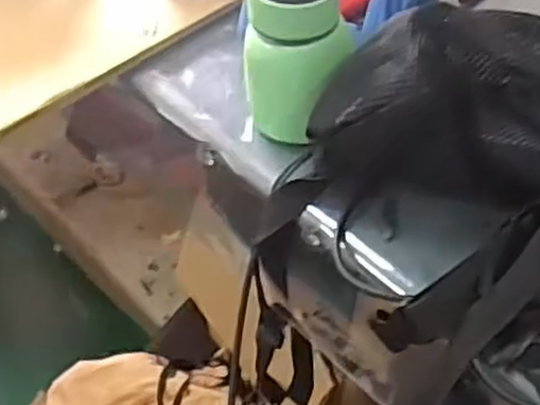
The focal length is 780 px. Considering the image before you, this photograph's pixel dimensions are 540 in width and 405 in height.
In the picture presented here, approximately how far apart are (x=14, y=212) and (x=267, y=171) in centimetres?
134.8

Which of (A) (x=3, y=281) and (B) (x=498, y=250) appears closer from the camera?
(B) (x=498, y=250)

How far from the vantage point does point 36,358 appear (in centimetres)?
159.5

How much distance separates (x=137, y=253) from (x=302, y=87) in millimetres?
983

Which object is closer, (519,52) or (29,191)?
(519,52)

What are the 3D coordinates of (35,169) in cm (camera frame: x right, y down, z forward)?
(-49.1, -7.1, 166.2)

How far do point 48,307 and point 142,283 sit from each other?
30.4 cm

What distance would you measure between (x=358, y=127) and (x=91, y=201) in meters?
1.167

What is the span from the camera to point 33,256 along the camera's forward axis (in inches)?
68.26

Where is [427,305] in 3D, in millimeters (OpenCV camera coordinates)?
(92, 61, 453)

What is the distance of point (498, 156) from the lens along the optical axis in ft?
1.568

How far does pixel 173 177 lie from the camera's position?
1477 millimetres

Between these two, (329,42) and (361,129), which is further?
(329,42)

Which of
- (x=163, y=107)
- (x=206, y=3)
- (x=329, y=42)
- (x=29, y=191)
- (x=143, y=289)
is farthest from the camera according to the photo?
(x=29, y=191)

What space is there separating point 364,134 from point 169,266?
1.018 m

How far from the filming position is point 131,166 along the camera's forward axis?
60.25 inches

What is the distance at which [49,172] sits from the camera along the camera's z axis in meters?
1.662

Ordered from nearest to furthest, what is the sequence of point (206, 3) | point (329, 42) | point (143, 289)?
1. point (329, 42)
2. point (206, 3)
3. point (143, 289)

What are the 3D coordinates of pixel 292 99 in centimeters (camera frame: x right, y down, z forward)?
(1.6, -7.5, 55.8)

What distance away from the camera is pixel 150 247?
4.827 feet

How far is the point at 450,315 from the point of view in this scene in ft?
1.480

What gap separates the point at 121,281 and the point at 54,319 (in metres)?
0.248

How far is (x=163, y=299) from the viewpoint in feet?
4.677
